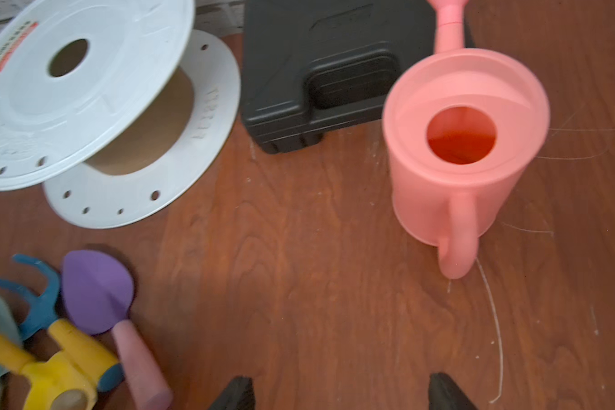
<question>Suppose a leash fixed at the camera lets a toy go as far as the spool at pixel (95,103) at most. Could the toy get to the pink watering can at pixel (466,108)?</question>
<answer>yes</answer>
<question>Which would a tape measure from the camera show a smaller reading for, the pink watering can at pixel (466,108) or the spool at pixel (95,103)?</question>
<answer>the pink watering can</answer>
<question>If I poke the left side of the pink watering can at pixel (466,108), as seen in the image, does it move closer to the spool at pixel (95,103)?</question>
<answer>no</answer>
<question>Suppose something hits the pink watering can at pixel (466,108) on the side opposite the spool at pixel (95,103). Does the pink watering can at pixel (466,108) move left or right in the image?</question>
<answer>left</answer>
